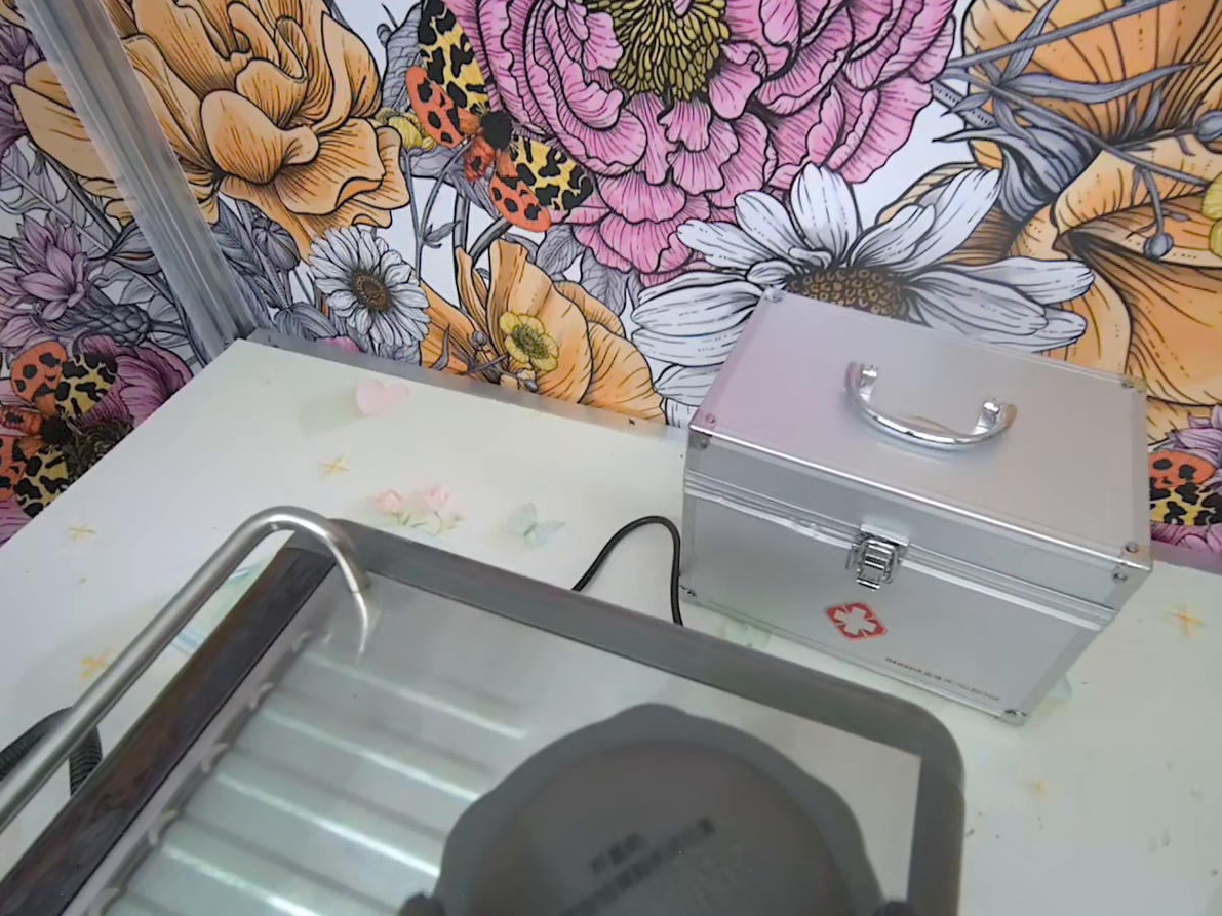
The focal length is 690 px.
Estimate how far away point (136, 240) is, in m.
0.635
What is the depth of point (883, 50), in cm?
42.3
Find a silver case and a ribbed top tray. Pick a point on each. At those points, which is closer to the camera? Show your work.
Silver case: at (920, 512), depth ≈ 38.8 cm
Ribbed top tray: at (290, 822), depth ≈ 16.4 cm
Compare the depths: 16.4 < 38.8
Answer: ribbed top tray
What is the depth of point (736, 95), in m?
0.462
